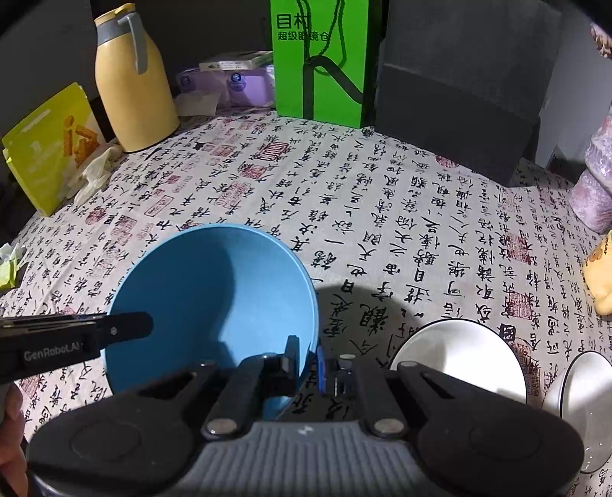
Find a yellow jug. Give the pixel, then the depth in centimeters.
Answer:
(130, 88), 36.4 centimeters

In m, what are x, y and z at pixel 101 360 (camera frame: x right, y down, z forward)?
(-0.219, 0.090, 0.234)

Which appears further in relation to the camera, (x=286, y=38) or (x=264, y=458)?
(x=286, y=38)

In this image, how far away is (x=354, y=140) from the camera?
1.416 feet

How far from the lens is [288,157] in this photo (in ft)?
1.360

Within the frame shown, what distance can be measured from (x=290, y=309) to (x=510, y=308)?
0.828 ft

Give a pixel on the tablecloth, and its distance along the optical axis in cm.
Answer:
[383, 214], 33.9 cm

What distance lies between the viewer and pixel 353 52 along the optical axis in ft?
1.167

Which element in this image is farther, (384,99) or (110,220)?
(384,99)

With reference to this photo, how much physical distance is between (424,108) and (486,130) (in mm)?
107

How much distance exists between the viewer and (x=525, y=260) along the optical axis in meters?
0.294

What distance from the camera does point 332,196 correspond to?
358mm

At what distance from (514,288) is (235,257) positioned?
307 mm

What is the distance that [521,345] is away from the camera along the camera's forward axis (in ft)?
0.763

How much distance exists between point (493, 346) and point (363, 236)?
18.7 centimetres

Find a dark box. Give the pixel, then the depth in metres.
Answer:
(459, 99), 0.329 metres

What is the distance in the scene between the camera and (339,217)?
1.103ft

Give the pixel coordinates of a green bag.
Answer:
(319, 61)

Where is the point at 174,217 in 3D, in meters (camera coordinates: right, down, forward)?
(-0.176, -0.079, 0.345)

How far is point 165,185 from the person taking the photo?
0.392 meters

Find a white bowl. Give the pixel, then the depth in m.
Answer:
(459, 363), 0.200 m
